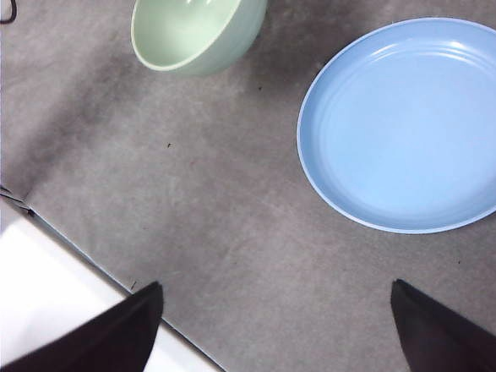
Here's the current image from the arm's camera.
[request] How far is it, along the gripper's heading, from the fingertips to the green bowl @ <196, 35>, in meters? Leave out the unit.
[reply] 0.315
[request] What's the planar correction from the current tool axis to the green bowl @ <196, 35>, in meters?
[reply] left by 0.081, up by 0.089
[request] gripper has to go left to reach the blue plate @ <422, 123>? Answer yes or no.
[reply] No
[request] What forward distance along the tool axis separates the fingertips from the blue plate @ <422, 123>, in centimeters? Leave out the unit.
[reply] 23.7
